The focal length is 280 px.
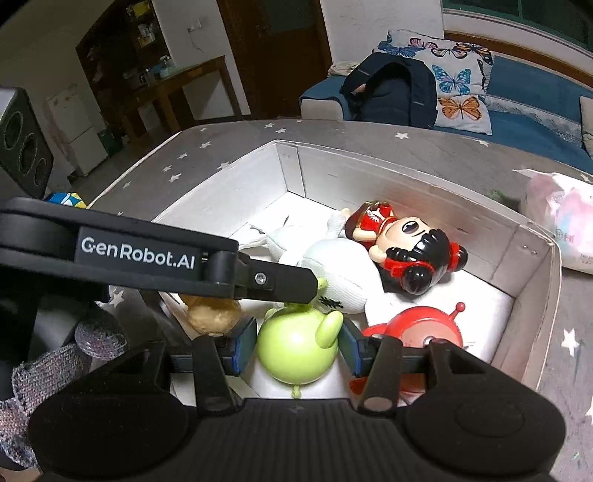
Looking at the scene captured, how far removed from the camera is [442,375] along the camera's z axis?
0.06m

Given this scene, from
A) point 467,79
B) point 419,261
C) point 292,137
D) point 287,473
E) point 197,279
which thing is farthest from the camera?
point 467,79

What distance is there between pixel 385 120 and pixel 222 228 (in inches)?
40.26

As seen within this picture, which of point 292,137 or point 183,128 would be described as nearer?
point 292,137

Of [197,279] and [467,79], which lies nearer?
[197,279]

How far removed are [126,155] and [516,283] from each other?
4.03m

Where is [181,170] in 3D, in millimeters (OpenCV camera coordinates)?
(-210, -157, 453)

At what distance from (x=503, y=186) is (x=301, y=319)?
30.8 centimetres

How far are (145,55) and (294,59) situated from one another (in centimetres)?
192.4

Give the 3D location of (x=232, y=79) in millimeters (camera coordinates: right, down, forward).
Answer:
(-567, -1572, 2027)

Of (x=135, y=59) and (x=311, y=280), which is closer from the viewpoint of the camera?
(x=311, y=280)

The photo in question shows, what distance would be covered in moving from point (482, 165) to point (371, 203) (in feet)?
0.75

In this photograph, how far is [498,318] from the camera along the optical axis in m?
0.16

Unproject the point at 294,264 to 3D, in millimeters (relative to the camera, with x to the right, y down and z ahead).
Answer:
(-1, 5, 184)

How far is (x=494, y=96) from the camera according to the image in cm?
104.0

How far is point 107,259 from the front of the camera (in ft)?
0.20

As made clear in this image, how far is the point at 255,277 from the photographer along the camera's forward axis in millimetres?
116

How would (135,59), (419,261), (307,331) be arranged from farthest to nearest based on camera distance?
(135,59) → (419,261) → (307,331)

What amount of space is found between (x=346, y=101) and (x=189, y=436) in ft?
3.98

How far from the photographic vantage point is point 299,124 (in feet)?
1.57

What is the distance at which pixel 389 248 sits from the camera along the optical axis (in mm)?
171

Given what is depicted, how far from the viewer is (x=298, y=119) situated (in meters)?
0.50

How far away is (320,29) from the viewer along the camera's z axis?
1.40 metres
